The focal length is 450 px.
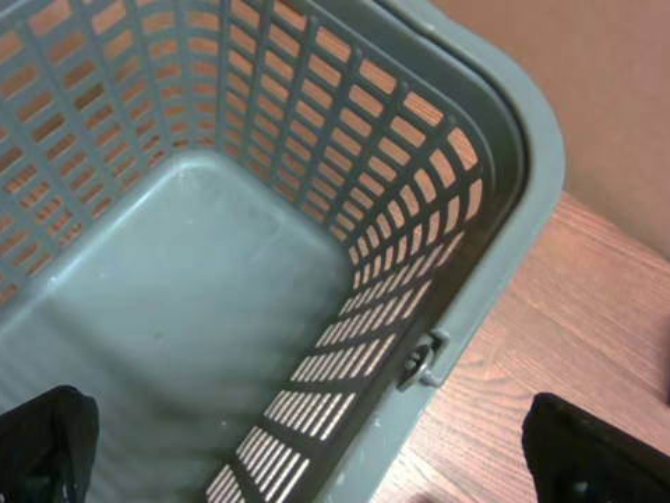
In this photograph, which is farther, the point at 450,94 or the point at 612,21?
the point at 612,21

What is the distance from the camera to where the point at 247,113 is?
393mm

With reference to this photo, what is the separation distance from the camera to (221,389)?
1.319 feet

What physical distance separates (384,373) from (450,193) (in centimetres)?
14.2

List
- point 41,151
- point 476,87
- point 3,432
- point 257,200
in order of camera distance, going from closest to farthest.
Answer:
point 3,432 → point 476,87 → point 41,151 → point 257,200

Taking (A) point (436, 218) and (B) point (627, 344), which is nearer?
(A) point (436, 218)

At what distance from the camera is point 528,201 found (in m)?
0.22

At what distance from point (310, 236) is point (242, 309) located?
0.332 feet

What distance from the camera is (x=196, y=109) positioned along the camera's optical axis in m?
0.41

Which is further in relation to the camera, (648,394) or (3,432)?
(648,394)

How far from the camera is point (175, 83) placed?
369 mm

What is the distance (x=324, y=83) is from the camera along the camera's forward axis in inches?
12.20

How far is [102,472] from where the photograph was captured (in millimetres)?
363

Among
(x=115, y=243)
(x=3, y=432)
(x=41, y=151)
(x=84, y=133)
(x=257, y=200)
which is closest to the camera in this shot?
(x=3, y=432)

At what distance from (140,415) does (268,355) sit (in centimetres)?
12.2

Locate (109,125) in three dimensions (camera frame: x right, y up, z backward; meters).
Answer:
(-0.176, 0.099, -0.342)

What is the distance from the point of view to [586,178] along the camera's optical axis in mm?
579

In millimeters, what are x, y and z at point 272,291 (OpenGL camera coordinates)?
(-61, -39, -440)

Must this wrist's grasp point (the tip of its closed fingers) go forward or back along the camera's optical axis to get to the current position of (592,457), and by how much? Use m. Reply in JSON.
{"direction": "back", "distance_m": 0.018}

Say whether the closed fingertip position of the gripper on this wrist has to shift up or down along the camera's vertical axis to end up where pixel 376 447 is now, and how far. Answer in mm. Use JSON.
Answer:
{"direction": "down", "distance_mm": 40}

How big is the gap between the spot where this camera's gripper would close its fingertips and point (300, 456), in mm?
150

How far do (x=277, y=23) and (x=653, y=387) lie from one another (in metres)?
0.55

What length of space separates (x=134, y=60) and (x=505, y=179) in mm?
269

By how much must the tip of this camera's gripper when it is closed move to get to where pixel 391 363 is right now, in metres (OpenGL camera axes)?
(0.032, -0.015, -0.105)

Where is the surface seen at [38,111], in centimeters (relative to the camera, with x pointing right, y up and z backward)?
(-20.2, 9.5, -29.4)

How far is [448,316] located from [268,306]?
0.888 feet

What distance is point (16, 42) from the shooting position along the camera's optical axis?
0.25m
